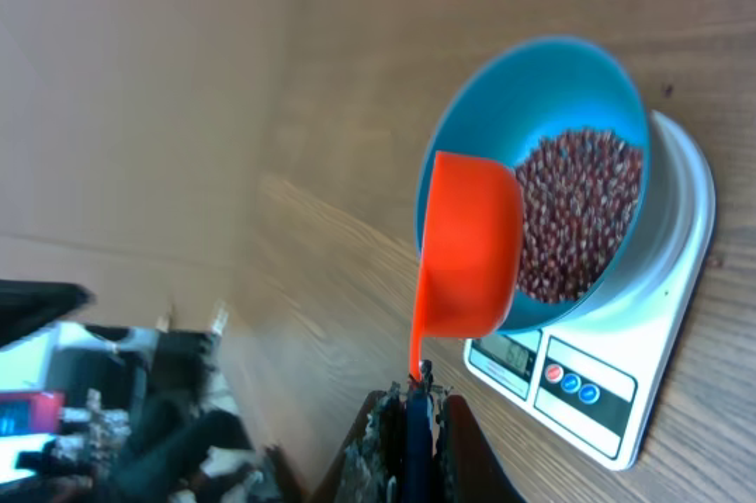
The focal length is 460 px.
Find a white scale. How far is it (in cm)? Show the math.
Pixel: (578, 370)
Edges: (537, 418), (715, 198)
Size in pixels = √((715 − 537)² + (418 − 198)²) = 283 px
Physical size ≈ 18.2 cm
Depth = focal length × physical size / size in pixels = 460 × 18.2 / 283 = 29.6 cm
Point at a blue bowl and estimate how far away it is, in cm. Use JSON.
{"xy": [555, 86], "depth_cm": 28.4}
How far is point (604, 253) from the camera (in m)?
0.267
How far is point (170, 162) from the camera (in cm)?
82.9
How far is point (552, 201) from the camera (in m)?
0.302
